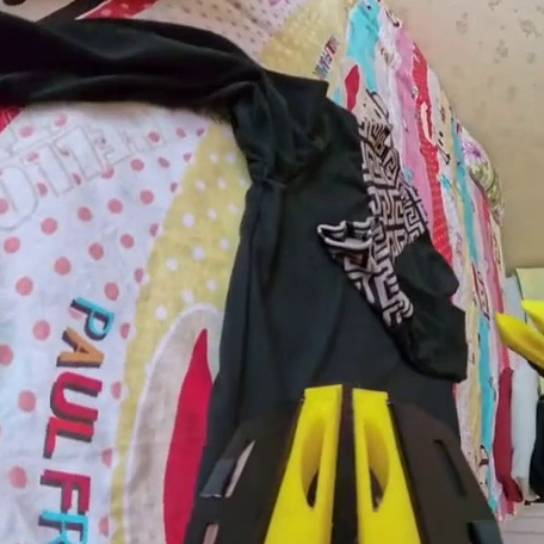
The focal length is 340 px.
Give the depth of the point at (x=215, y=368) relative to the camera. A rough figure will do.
0.21 m
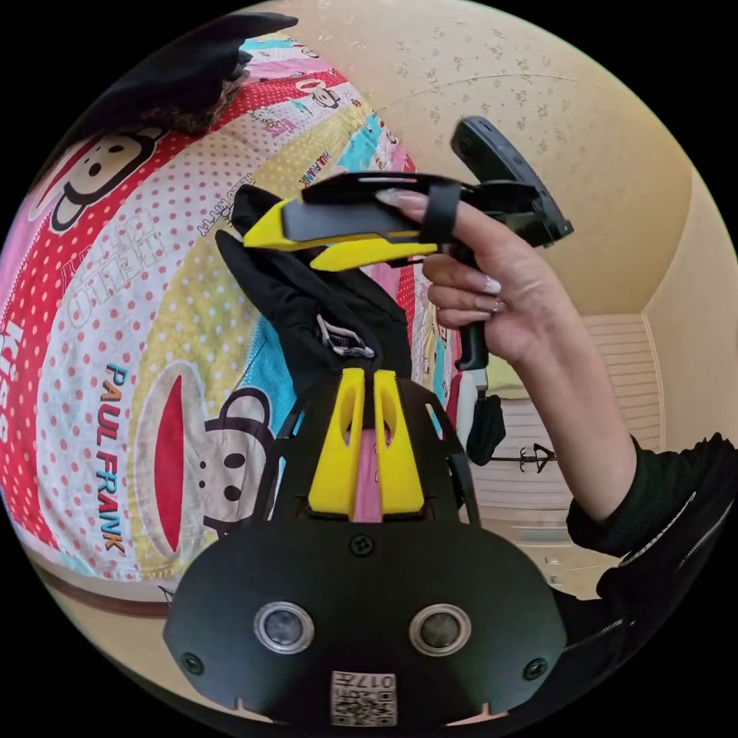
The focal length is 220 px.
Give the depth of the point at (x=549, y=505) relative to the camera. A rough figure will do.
1.70 m
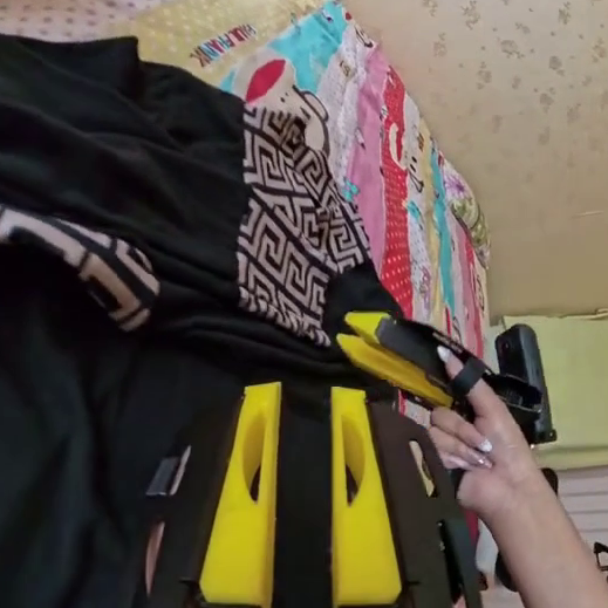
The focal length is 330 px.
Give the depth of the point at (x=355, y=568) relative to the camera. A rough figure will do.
0.05 m
